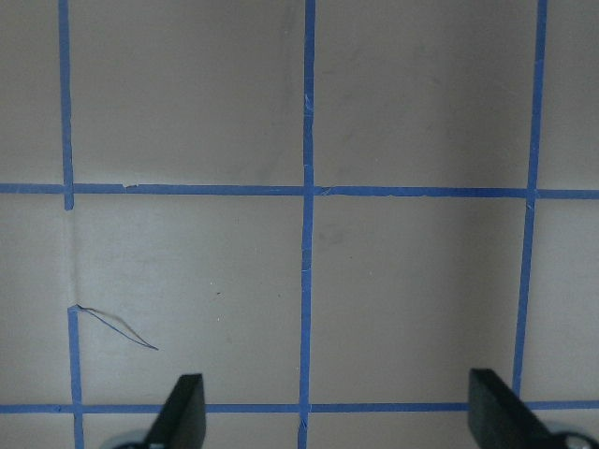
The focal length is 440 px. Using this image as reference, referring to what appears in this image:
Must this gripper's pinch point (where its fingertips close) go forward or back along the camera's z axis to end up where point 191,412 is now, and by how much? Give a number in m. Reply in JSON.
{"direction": "back", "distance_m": 0.031}

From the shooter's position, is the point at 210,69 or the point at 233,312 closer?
the point at 210,69

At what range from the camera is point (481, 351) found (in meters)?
0.48

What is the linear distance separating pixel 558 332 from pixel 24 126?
2.003 ft

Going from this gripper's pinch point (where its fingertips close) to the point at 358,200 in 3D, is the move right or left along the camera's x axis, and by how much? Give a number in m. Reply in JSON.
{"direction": "right", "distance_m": 0.049}

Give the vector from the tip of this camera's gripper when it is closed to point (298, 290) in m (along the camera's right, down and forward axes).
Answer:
(-0.015, 0.014, 0.309)

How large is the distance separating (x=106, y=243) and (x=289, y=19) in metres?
0.30

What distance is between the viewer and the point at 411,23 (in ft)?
1.45

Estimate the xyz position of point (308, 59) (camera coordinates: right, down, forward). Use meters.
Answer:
(0.007, -0.168, 0.442)

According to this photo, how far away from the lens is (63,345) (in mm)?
466

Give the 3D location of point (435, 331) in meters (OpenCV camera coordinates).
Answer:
(0.148, 0.118, 0.481)

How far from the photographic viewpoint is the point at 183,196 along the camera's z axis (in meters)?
0.45

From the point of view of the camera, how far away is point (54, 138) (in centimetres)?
44.1

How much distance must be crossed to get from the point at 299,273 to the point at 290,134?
14.7 cm

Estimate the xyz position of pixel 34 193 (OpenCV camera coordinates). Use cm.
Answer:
(-27.5, -3.2, 44.6)

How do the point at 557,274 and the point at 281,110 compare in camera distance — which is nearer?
the point at 281,110

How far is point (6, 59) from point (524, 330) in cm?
61.5

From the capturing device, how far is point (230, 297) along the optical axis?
0.47m

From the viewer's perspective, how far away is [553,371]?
491mm

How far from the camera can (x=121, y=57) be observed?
434 millimetres

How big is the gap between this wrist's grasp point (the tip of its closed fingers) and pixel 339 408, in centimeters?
36.0

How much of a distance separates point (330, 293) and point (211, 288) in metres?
0.13

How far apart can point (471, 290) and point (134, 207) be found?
1.218 ft

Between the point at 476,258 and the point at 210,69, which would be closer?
the point at 210,69

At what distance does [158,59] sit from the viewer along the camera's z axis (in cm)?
43.6
